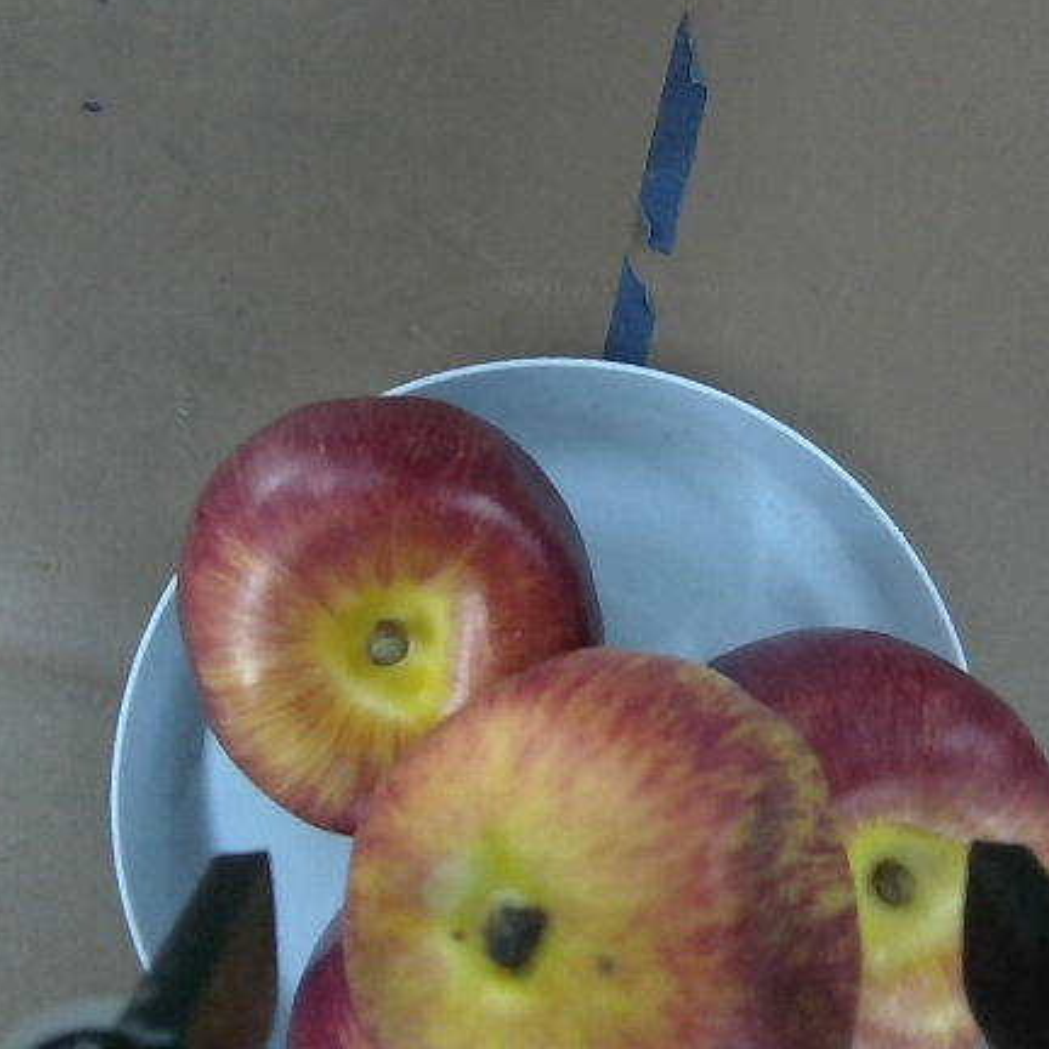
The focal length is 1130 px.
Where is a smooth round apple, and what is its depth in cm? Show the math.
Position in the image: (382, 562)
Endpoints: (205, 706), (532, 458)
Size in pixels = √((532 - 205)² + (706 - 458)²) = 410 px
Physical size ≈ 6.8 cm
Depth = focal length × physical size / size in pixels = 1130 × 6.8 / 410 = 18.7 cm
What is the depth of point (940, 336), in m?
0.256
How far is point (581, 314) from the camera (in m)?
0.252
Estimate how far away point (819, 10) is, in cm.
25.3
